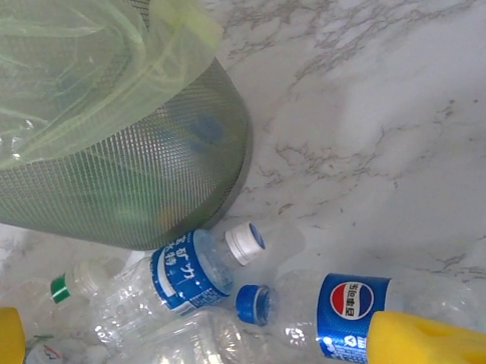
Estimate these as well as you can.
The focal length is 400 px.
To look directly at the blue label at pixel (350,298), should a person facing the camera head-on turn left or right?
left

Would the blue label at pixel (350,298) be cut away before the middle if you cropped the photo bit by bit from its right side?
yes

